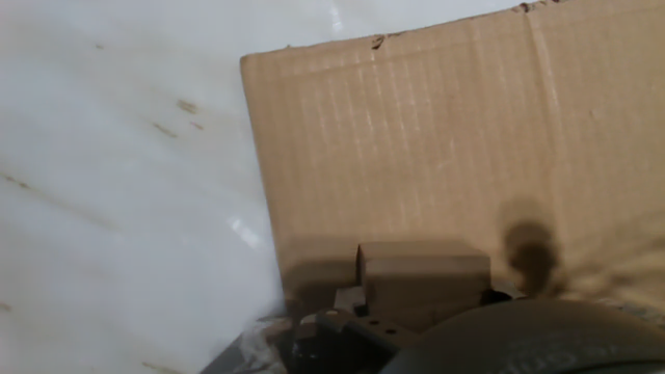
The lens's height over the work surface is 241 millimetres.
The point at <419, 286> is 64 millimetres above the work surface.
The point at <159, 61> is 0 millimetres above the work surface.
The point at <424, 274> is 63 millimetres above the work surface.
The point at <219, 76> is 0 millimetres above the work surface.
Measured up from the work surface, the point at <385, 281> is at 64 millimetres.
